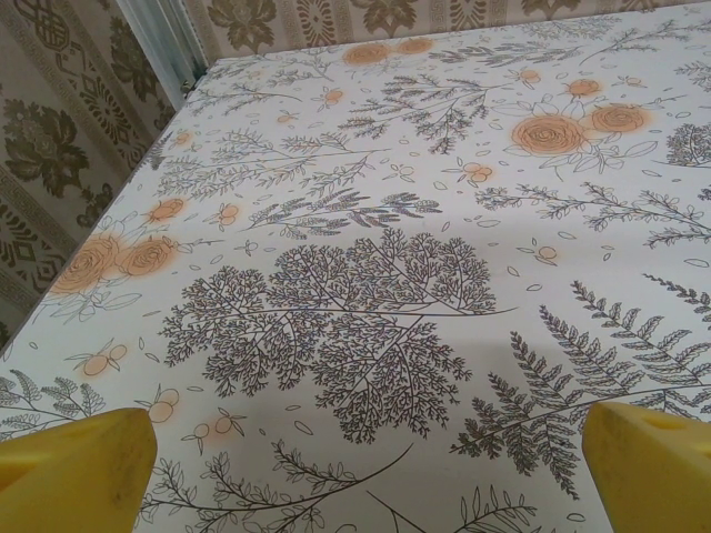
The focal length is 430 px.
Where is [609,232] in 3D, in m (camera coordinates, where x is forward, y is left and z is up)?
(0.199, -0.116, 0.016)

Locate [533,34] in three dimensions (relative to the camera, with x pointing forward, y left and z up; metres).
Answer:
(0.334, -0.136, 0.181)

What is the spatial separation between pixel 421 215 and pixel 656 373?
123mm

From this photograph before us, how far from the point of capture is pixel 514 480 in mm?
142

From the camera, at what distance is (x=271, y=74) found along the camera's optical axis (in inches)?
14.51

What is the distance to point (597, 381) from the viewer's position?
0.516 ft

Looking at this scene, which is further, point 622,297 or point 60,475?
point 622,297

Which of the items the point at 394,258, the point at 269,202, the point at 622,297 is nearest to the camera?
the point at 622,297

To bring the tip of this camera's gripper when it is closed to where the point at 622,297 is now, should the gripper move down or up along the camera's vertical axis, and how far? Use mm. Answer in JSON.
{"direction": "up", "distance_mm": 22}

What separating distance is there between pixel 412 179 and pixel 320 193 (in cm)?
5.4

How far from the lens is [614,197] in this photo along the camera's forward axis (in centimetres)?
21.3

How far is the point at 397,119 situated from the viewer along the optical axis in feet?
0.953

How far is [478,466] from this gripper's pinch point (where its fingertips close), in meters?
0.073

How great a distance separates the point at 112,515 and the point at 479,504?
10.8cm

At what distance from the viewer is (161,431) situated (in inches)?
6.87

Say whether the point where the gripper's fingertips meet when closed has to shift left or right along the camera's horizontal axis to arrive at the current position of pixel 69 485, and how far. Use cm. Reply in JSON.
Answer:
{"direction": "left", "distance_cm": 4.8}

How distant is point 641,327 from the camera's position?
0.168 metres

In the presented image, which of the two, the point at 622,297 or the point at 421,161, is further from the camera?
the point at 421,161

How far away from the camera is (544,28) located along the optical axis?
33.8 centimetres

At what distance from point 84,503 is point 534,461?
130 millimetres

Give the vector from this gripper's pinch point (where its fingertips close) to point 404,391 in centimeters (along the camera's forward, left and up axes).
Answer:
(7.4, -1.6, -1.4)

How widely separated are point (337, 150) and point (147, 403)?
182 mm

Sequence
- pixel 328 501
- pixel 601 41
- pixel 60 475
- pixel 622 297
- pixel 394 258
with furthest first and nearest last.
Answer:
pixel 601 41
pixel 394 258
pixel 622 297
pixel 328 501
pixel 60 475

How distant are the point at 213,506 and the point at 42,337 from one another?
0.138 meters

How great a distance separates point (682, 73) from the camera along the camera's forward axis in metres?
0.268

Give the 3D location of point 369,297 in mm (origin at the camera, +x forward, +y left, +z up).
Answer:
(200, -5, -14)

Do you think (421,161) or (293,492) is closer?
(293,492)
